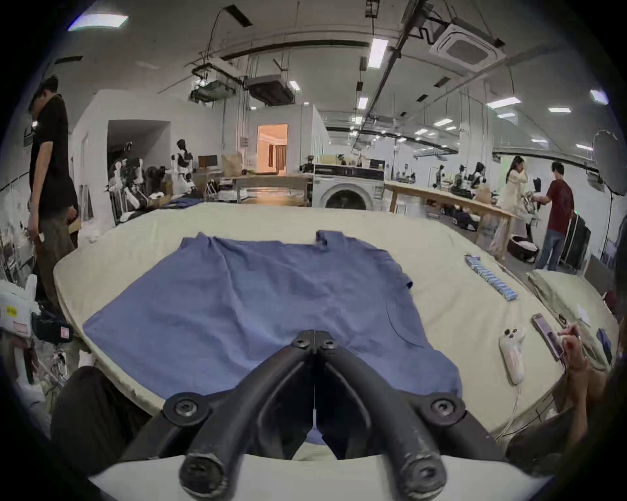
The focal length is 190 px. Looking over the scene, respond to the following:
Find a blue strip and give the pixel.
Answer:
[491, 277]

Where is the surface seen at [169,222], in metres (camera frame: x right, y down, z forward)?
(-0.717, -0.142, 0.742)

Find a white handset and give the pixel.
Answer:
(511, 353)

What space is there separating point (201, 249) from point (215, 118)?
21.976 ft

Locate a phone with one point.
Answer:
[546, 336]

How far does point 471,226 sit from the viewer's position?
3.069 m

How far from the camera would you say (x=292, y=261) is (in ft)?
1.467

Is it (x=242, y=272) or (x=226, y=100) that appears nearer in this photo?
(x=242, y=272)

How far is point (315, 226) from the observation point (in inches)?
29.73

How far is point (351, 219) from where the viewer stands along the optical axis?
2.920ft

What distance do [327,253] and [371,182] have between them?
45.23 inches

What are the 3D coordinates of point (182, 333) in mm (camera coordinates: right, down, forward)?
(-209, 132, 229)

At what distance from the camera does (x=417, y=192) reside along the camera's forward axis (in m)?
1.329

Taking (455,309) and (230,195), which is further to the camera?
(230,195)

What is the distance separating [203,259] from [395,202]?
149.3cm

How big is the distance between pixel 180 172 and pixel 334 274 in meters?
4.094

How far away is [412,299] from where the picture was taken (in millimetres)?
352

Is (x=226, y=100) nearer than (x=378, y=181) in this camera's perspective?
No

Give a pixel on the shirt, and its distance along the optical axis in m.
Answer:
(237, 297), 0.318 m

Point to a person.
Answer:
(52,177)

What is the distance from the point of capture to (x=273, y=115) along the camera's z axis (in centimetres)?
524.7

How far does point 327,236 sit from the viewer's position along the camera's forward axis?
536 mm
